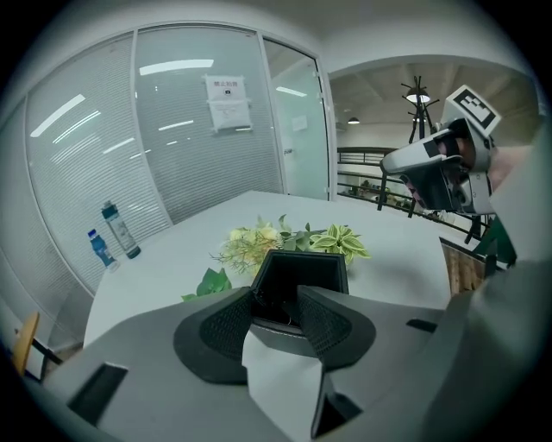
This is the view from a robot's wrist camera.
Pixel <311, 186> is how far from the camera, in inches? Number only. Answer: 83.4
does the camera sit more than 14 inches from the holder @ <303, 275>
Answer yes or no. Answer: No.
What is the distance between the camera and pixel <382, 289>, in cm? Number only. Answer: 18.3
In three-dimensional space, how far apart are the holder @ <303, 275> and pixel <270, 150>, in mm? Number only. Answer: 1255
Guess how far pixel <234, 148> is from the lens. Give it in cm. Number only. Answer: 95.1
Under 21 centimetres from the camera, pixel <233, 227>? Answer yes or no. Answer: No.
